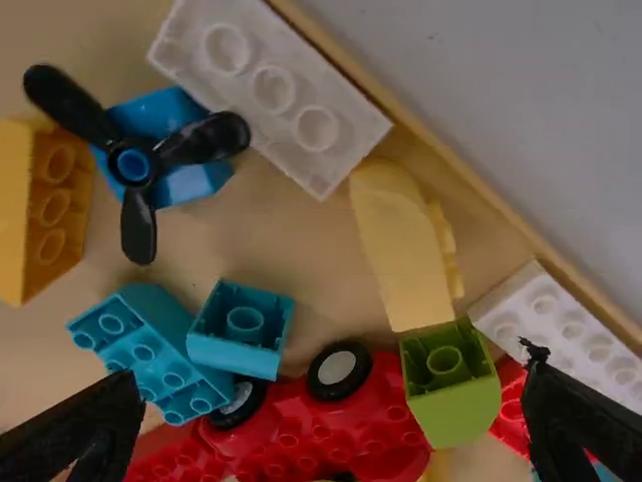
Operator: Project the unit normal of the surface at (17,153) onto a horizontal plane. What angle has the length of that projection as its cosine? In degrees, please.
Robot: 83°
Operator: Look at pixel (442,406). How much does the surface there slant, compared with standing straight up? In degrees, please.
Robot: 90°
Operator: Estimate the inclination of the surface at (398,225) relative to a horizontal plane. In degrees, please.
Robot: 1°
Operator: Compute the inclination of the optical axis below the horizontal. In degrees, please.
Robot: 63°
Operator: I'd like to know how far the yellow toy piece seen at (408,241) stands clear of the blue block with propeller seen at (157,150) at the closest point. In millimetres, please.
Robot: 29 millimeters
